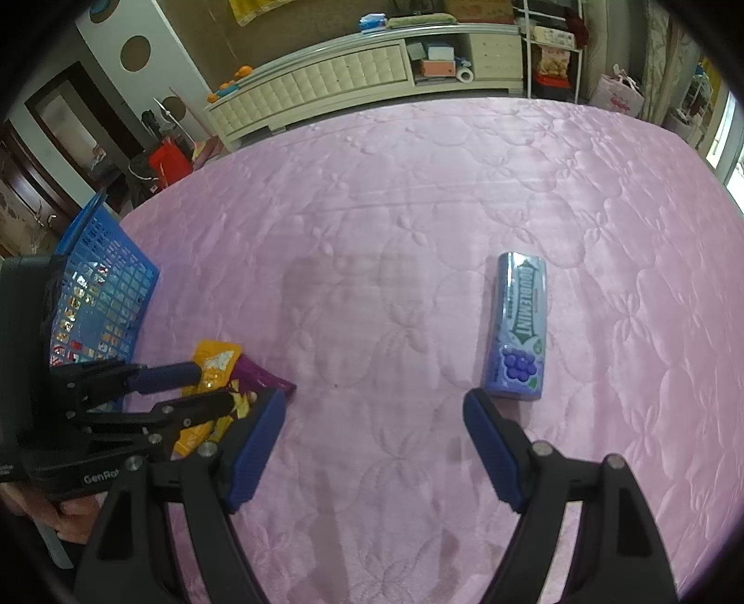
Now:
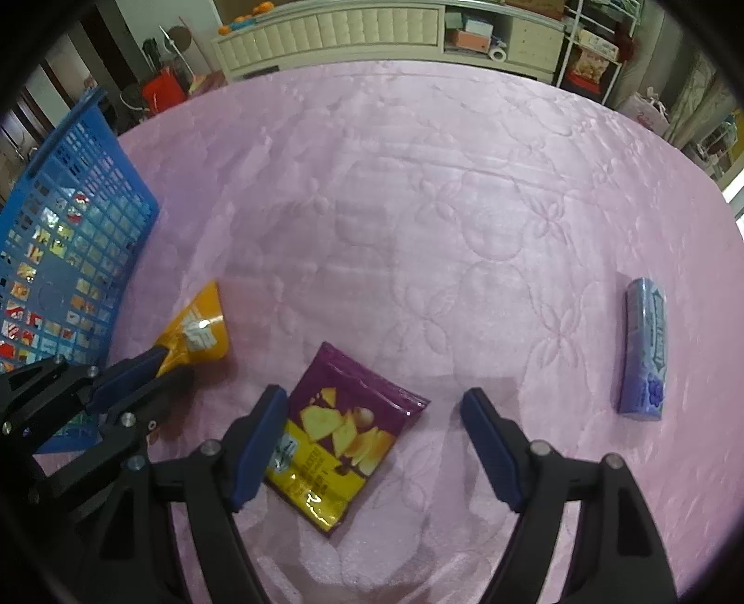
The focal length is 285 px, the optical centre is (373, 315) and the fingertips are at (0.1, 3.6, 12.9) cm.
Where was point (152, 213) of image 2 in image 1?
[154, 276]
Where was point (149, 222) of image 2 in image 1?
[153, 283]
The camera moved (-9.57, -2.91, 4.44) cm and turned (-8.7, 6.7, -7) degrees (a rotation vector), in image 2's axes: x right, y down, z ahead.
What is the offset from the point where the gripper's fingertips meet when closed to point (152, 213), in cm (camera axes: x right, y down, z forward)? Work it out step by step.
Same point in image 1: (154, 276)
Lens distortion: too large to triangulate
Estimated depth ≈ 17.0 cm
Right of the camera ≈ -18.2 cm
Down from the camera ≈ -8.4 cm
Offset = (right, down, depth) − fingertips = (-18.2, -8.4, 17.0) − (0.1, 3.6, 12.9) = (-18.3, -12.0, 4.1) cm
Would the fingertips close on that exact spot? no
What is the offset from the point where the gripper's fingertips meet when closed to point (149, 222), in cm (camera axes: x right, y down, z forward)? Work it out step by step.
Same point in image 1: (153, 283)
Lens distortion: too large to triangulate
Estimated depth ≈ 16.9 cm
Right of the camera ≈ -18.2 cm
Down from the camera ≈ -7.6 cm
Offset = (right, down, depth) − fingertips = (-18.2, -7.6, 16.9) − (0.1, 3.6, 12.9) = (-18.3, -11.2, 4.0) cm
Would the fingertips close on that exact spot? no
